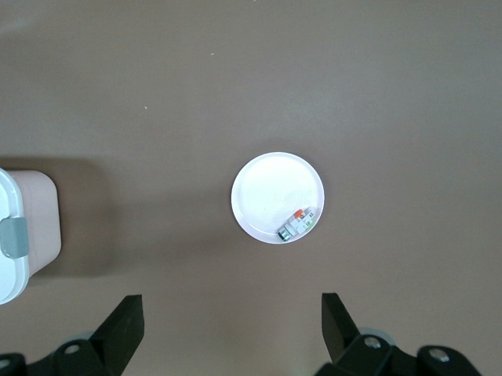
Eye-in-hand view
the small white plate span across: 0.18 metres
